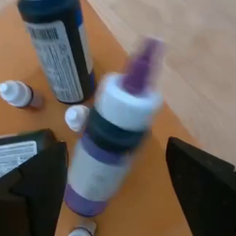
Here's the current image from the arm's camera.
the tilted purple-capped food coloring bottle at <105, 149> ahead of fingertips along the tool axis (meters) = 0.006
